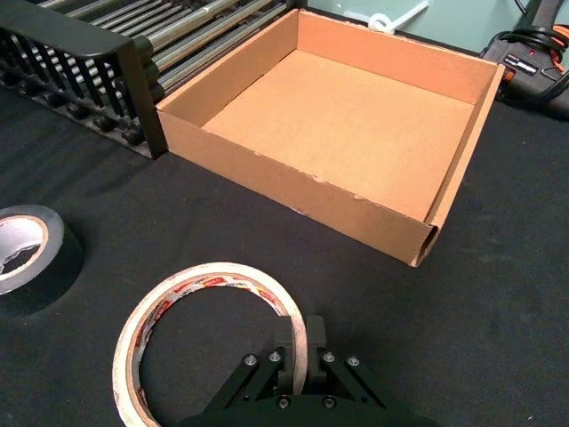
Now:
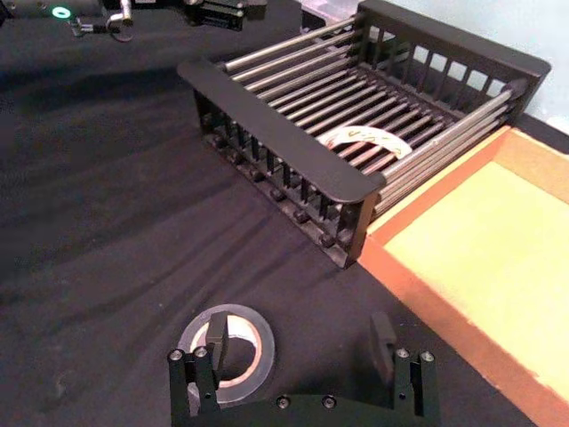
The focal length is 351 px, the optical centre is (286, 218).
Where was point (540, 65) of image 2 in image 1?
out of view
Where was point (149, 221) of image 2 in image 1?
out of view
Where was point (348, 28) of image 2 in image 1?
out of view
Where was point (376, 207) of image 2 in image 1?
[159, 81]
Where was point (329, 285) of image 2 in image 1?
[140, 176]
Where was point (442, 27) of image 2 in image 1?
out of view
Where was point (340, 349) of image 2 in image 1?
[153, 225]
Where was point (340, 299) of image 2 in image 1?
[152, 185]
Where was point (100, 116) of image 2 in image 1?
out of view
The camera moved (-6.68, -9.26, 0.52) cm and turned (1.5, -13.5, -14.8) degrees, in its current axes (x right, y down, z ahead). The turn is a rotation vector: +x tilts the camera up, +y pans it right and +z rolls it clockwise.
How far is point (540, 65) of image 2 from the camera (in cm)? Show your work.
Match in image 1: out of view, so can't triangulate
Estimated depth ~ 30.4 cm
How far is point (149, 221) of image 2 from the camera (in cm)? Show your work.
Match in image 1: out of view, so can't triangulate
Estimated depth ~ 30.7 cm
